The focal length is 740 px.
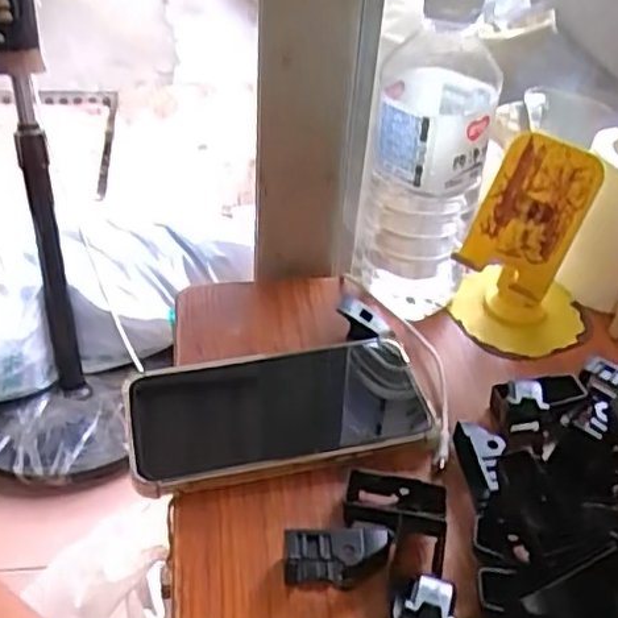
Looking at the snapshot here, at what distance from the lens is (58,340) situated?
1169mm

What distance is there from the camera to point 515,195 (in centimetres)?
45.0

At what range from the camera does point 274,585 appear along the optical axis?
349 mm

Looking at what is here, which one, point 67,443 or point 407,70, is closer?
point 407,70

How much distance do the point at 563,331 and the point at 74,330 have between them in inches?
33.00

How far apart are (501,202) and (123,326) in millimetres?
812

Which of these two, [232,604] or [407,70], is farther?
[407,70]

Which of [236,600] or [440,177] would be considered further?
[440,177]

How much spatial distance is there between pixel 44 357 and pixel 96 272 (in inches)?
6.28

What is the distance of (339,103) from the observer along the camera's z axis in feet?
1.466

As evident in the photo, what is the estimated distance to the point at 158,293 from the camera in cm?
120.6

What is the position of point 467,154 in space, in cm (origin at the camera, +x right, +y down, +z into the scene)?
(9.1, -8.9, 42.5)

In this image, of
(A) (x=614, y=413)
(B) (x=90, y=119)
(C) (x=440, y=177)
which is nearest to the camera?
(A) (x=614, y=413)

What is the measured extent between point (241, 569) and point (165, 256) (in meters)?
0.906

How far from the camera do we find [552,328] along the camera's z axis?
52.1 centimetres

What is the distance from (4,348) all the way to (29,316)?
6.3 cm

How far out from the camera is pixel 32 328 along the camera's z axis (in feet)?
3.643

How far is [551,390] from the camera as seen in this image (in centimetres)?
43.8

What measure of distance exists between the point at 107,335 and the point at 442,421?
84.3 centimetres

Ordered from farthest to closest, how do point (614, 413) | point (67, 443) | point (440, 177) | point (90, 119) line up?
point (90, 119)
point (67, 443)
point (440, 177)
point (614, 413)

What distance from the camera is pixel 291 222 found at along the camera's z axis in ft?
1.677

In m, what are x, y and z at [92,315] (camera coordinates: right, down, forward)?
(-0.336, 0.010, 1.138)

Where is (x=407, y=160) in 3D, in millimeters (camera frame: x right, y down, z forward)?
(57, -86, 423)
